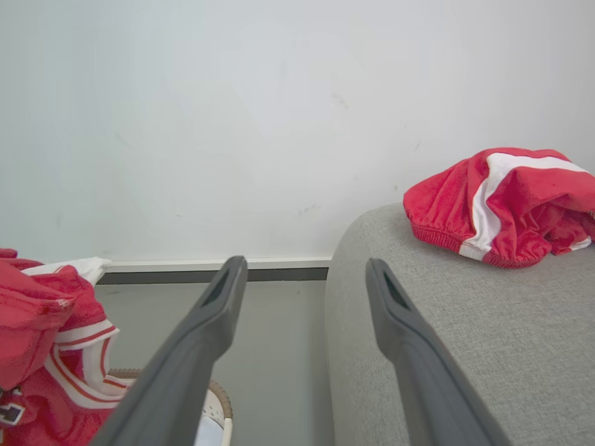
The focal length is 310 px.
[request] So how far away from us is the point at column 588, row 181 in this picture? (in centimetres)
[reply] About 24.0 centimetres.
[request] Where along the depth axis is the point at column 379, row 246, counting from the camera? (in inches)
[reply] About 13.7 inches.
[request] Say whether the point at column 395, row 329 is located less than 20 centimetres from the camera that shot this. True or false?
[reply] True.
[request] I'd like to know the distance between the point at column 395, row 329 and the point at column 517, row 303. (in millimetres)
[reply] About 217 millimetres.
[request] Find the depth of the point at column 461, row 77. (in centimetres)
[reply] About 55.3 centimetres.
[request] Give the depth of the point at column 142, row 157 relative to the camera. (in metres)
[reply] About 0.634 metres.
